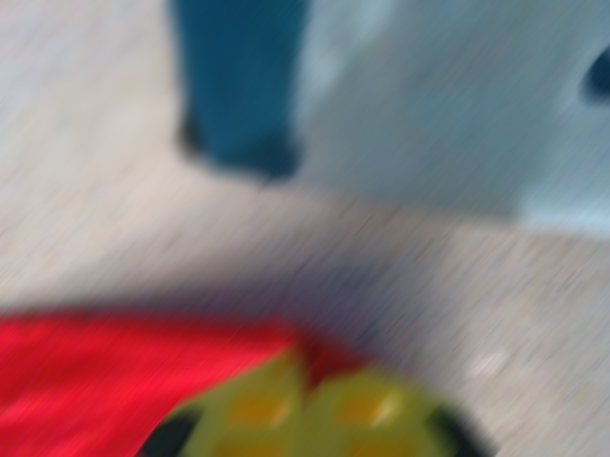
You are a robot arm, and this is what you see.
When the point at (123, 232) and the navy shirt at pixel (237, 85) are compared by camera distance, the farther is the point at (123, 232).
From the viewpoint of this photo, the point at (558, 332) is 15 centimetres away.
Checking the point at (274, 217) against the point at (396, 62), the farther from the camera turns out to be the point at (274, 217).
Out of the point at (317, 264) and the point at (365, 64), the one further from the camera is the point at (317, 264).
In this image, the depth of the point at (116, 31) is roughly 15 centimetres.
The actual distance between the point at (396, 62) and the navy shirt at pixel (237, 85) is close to 4 centimetres.
